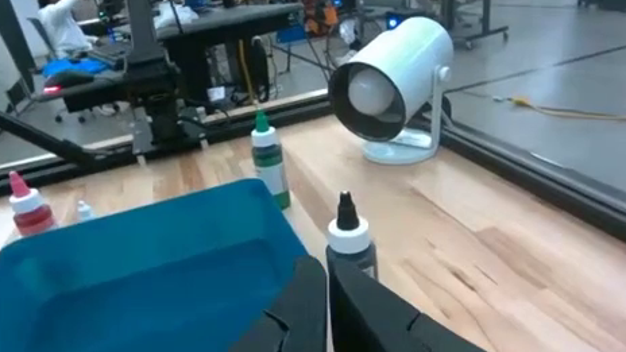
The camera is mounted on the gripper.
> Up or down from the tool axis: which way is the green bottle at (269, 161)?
Shift down.
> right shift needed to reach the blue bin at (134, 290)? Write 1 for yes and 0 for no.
0
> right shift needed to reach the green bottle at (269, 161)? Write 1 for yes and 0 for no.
0
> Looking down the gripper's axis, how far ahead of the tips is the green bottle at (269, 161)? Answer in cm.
About 37.7 cm, forward only.
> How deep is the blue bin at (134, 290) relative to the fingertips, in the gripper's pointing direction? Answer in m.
Something like 0.274 m.
